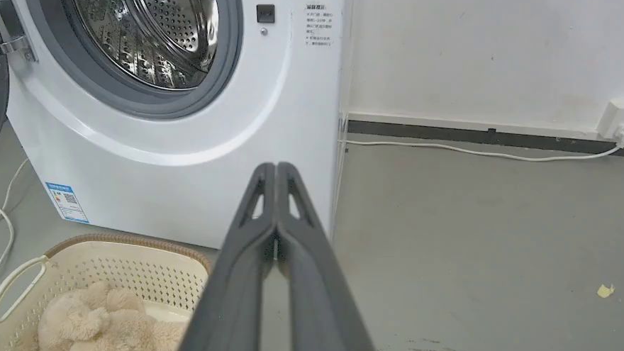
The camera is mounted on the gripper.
What distance is there between pixel (23, 3) and the wall at (525, 7) (centimetres)? Number only. -> 99.7
Depth to the wall at (525, 7), please. (Unit: centimetres) Number only. -> 82.2
Quick one: depth of pixel (436, 118) (centimetres)? Number only. -> 102.7
the camera and pixel (464, 191) more than 50 centimeters apart? Return a boolean. -> true
Camera-to-pixel (42, 108) range (centimetres)? Number only. -> 53.7
